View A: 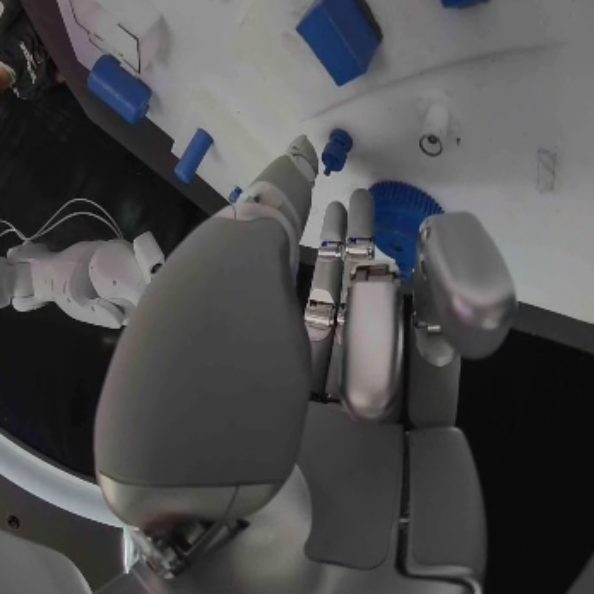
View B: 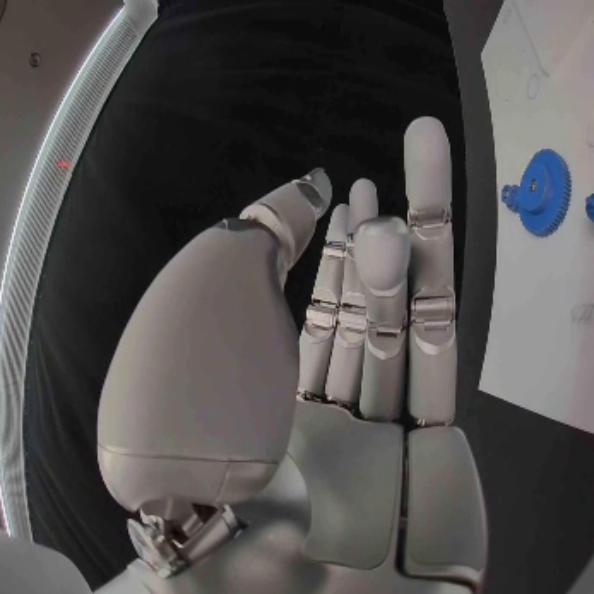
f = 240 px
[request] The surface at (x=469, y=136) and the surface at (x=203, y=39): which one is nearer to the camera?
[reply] The surface at (x=469, y=136)
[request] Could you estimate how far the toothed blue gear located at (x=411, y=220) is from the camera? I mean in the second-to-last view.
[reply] 0.117 metres
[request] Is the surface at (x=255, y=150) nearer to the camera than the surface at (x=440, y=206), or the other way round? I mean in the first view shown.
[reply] The surface at (x=440, y=206)
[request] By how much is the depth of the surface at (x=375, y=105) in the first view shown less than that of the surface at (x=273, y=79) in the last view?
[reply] 0.573 metres
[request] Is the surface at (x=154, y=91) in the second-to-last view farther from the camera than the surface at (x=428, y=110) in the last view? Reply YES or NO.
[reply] NO
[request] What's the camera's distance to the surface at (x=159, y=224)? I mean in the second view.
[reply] 0.652 metres
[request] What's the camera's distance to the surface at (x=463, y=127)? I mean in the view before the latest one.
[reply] 0.067 metres
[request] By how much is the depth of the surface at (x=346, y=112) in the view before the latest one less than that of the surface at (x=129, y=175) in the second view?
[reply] 0.618 metres
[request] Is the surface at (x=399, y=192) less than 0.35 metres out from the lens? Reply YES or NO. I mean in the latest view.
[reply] NO
